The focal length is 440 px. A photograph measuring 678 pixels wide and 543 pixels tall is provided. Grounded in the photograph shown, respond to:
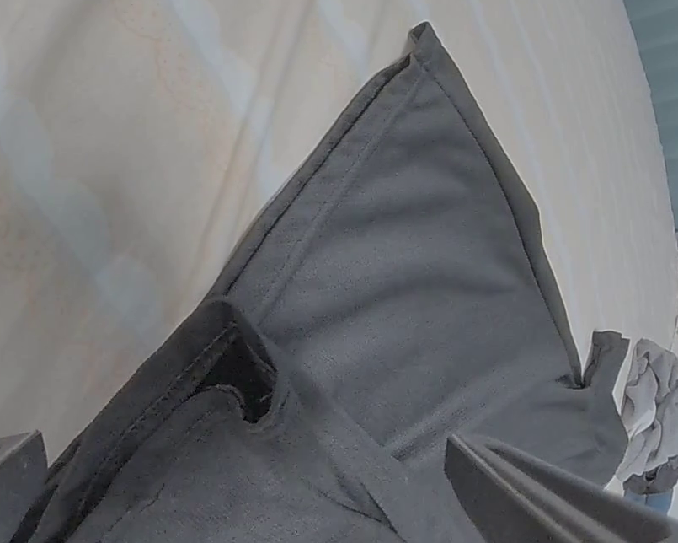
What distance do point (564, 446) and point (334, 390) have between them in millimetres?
351

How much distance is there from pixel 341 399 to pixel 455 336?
0.09 m

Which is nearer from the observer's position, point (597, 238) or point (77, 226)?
point (77, 226)

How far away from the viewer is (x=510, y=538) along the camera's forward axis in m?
0.07

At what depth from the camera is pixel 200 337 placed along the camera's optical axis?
13.8 cm

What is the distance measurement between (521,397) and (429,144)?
0.20 meters

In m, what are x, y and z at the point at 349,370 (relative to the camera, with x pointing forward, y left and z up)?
(0.189, -0.005, -0.043)

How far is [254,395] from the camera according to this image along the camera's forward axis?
15.3 centimetres

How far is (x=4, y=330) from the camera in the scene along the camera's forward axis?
0.319ft

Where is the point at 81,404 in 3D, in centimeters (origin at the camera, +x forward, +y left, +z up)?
(11.4, 7.6, -4.2)

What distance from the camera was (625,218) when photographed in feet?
1.99

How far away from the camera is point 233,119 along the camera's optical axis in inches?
5.78

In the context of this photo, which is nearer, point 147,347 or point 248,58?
point 147,347

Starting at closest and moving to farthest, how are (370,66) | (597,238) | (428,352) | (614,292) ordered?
(370,66), (428,352), (597,238), (614,292)

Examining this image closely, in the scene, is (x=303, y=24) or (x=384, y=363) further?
(x=384, y=363)

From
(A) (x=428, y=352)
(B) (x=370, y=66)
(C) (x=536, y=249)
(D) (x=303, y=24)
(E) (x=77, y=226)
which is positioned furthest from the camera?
(C) (x=536, y=249)

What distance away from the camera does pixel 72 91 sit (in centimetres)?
10.5

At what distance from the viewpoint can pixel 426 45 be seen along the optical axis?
0.706 feet

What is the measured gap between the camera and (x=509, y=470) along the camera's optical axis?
0.08m

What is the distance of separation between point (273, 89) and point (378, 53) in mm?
75

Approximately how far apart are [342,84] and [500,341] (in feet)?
0.64

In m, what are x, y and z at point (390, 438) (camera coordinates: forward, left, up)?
(0.212, -0.027, -0.081)

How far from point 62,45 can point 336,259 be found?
12.7 cm
